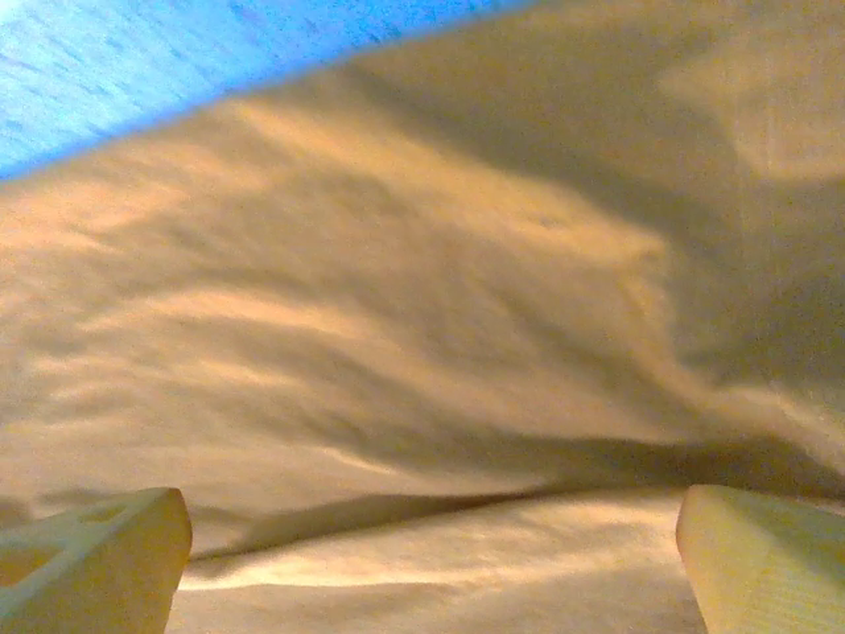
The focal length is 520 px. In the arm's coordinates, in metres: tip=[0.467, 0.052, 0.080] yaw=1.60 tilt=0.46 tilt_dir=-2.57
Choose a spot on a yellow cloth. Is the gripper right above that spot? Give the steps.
Yellow cloth: at (436, 396)
Going straight down, the gripper lands at: (483, 425)
Gap right in the image: about -0.015 m
Gap up in the image: about 0.008 m
Image right, in the arm's axes = (cos(yaw), sin(yaw)) = (cos(1.60), sin(1.60)) = (-0.029, 1.000)
Image up, in the arm's axes = (-sin(yaw), cos(yaw)) = (-1.000, -0.029)
Move = gap right * image right + gap up * image up = -0.015 * (-0.029, 1.000) + 0.008 * (-1.000, -0.029) = (-0.008, -0.015) m
Target = tip + move = (0.467, 0.052) + (-0.008, -0.015) = (0.459, 0.037) m
Distance to move = sqrt((-0.008)^2 + (-0.015)^2) = 0.017 m
Lined up (within 0.02 m)? 0.017 < 0.02, so yes
